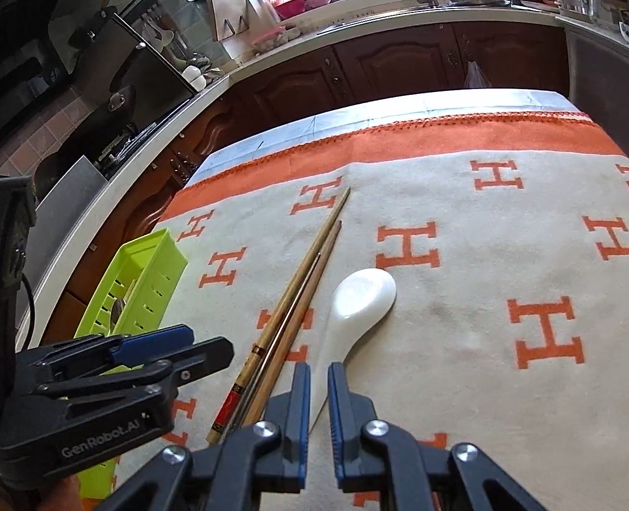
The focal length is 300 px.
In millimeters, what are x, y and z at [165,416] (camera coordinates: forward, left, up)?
(84, 55, -57)

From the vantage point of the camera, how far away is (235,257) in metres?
0.279

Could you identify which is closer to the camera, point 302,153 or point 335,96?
point 302,153

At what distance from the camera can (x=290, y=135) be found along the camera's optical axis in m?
0.444

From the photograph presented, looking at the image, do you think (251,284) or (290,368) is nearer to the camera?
(290,368)

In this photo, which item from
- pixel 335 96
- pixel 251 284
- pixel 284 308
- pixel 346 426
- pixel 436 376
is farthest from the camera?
pixel 335 96

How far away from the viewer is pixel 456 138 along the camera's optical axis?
27.2 centimetres

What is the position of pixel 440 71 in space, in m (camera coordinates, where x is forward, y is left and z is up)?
(0.701, -0.370, 0.572)

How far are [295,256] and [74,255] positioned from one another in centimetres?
40.8

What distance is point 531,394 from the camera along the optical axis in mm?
108

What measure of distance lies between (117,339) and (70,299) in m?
0.371

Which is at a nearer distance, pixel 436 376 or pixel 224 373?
pixel 436 376

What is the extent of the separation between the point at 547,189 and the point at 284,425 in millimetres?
259

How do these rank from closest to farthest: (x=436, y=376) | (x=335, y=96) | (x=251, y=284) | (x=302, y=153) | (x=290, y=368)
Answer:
(x=436, y=376), (x=290, y=368), (x=251, y=284), (x=302, y=153), (x=335, y=96)

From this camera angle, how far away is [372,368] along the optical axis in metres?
0.157

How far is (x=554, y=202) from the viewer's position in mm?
175

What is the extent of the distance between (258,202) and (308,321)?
18.0cm

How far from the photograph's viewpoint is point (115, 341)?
0.144 meters

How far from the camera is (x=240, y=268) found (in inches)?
10.43

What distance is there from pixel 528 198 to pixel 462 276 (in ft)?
0.328

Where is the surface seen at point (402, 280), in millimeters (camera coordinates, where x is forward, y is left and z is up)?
(189, -59, -16)

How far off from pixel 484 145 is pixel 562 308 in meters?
0.191

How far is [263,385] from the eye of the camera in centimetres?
17.2
